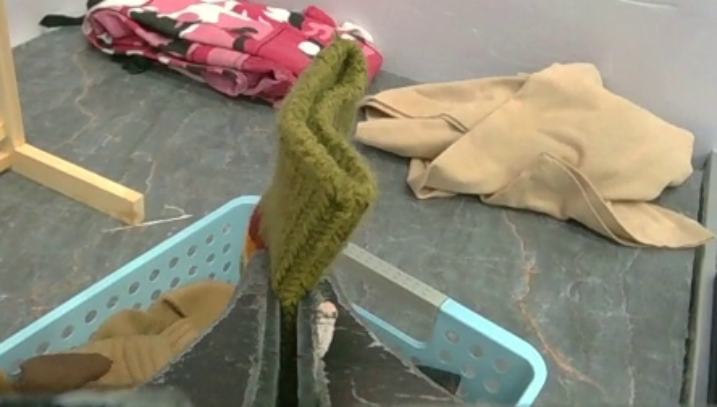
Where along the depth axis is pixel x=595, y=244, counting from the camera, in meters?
0.596

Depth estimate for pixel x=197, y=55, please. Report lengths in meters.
0.688

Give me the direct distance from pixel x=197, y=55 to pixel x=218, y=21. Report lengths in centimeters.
6.7

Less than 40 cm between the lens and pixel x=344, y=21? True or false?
False

